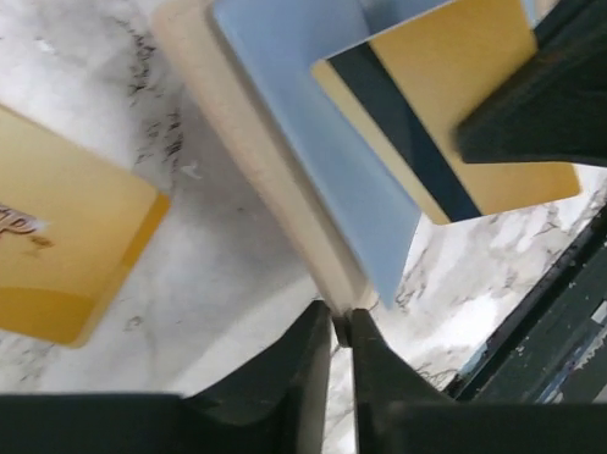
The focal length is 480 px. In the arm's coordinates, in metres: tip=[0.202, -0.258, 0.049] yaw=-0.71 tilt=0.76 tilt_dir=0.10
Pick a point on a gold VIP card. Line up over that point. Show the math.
Gold VIP card: pixel (59, 222)
Where the gripper would land: (286, 282)
Offset right in the picture ≈ -0.067 m
Offset up in the picture ≈ 0.035 m
Picture right, in the arm's axes = (cos(yaw), sin(yaw)) = (cos(-0.71), sin(-0.71)) = (0.758, -0.652)
Picture up, in the arm's axes = (-sin(yaw), cos(yaw)) = (0.652, 0.758)
Move = offset right × picture right + offset up × picture up = -0.067 × (0.758, -0.652) + 0.035 × (0.652, 0.758) = (-0.028, 0.070) m
Target = tip + move = (0.202, -0.258) + (-0.028, 0.070) = (0.174, -0.188) m
Distance to move = √((-0.028)² + 0.070²) = 0.075 m
Lined up before the move (within 0.02 m)? 0.075 ≥ 0.02, so no
